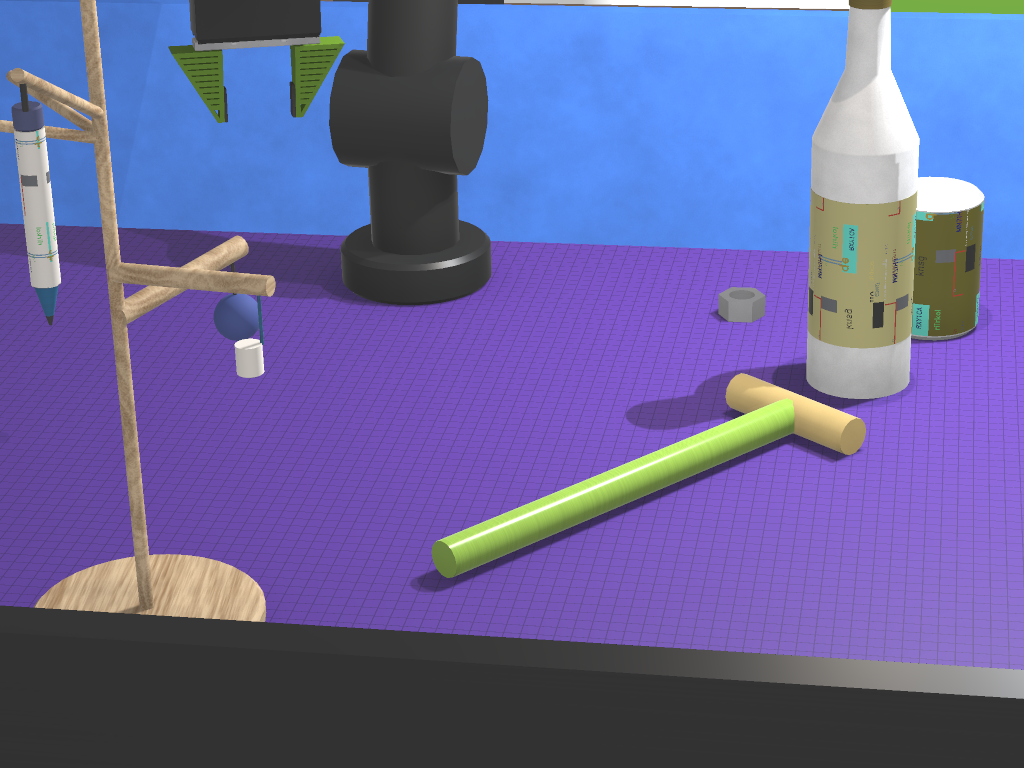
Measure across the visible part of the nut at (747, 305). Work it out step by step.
True size ≈ 3.6 cm
Opposite edges: (718, 305), (764, 305)
Size in the image = 764 − 718 = 46 px
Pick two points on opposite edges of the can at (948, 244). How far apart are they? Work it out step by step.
True size ≈ 12.4 cm
Opposite edges: (944, 339), (951, 178)
Size in the image = √((951 − 944)² + (339 − 178)²) = 161 px
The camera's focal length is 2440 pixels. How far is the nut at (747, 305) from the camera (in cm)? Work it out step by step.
Depth = focal length × true size ÷ size in the image = 2440 × 3.6 ÷ 46 = 191.0 cm
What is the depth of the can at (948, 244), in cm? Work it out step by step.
Depth = focal length × true size ÷ size in the image = 2440 × 12.4 ÷ 161 = 187.9 cm
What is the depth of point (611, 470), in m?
1.620
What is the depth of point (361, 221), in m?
2.344
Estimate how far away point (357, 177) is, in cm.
232.7
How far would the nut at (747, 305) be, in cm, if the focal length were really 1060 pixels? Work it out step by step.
Depth = focal length × true size ÷ size in the image = 1060 × 3.6 ÷ 46 = 83.0 cm
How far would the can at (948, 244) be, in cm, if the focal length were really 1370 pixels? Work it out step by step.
Depth = focal length × true size ÷ size in the image = 1370 × 12.4 ÷ 161 = 105.5 cm
